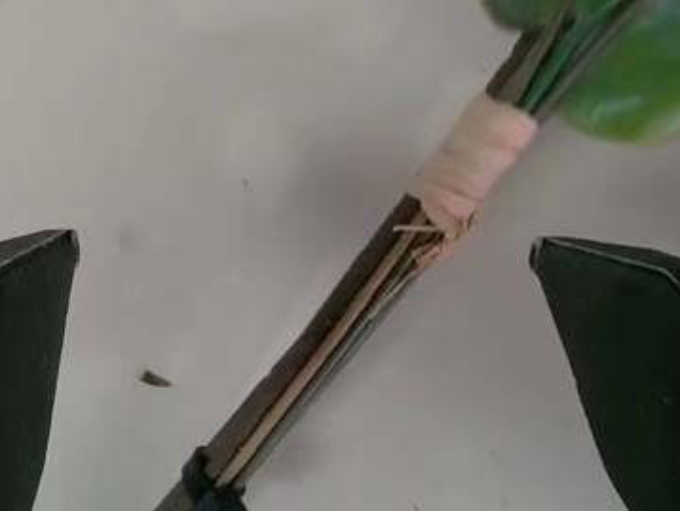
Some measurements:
What distance separates the pale binding near (472, 158) from the camera?
~13.7 cm.
Less than 30 cm between the lens and point (312, 164)?
Yep.
Find the real distance, not the image one, between the pale binding near (472, 158) and point (263, 323).
~5.5 cm.
How far does point (160, 27) lie from the point of view of this shot?
~17.0 cm.
Where along the depth axis is point (637, 354), counting from the camera?
~8.8 cm.
Is point (547, 246) more in the foreground than point (263, 323)?
Yep.
Please give distance of point (209, 240) from point (312, 164).
~2.8 cm.
I'm wondering how far point (160, 27) is from point (547, 246).
~10.9 cm.
